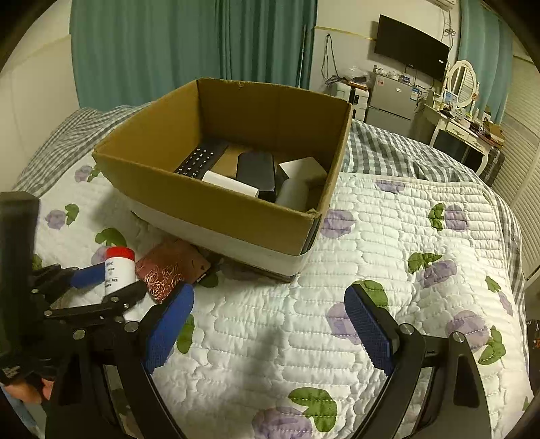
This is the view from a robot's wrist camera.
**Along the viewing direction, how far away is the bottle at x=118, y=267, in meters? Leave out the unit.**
0.162

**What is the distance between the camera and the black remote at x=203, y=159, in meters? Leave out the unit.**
0.266

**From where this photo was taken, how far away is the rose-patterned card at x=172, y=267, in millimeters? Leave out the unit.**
199

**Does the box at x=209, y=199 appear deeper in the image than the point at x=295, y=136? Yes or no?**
No.

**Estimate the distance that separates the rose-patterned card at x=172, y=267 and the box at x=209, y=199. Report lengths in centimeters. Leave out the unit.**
11.7

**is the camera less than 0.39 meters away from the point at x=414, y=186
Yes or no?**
Yes.

